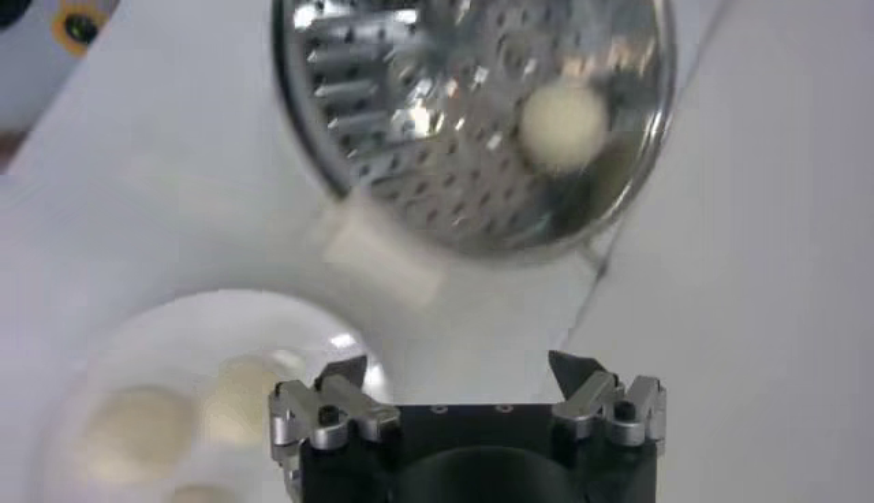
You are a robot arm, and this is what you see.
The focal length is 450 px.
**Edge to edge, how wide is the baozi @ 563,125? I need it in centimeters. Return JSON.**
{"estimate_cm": 7.3}

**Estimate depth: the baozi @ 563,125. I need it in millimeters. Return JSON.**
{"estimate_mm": 353}

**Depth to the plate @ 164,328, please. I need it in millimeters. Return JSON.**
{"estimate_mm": 394}

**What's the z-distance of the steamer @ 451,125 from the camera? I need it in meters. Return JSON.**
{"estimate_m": 0.356}

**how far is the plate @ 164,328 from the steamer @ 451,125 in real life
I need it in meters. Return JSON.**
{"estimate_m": 0.305}

